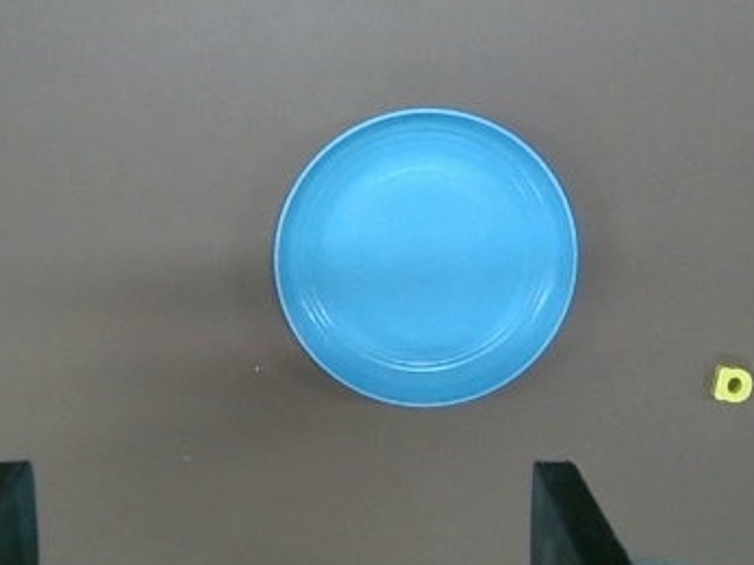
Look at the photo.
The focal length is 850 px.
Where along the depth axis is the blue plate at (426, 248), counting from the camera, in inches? 22.3 in
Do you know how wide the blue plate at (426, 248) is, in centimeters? 19.7 cm
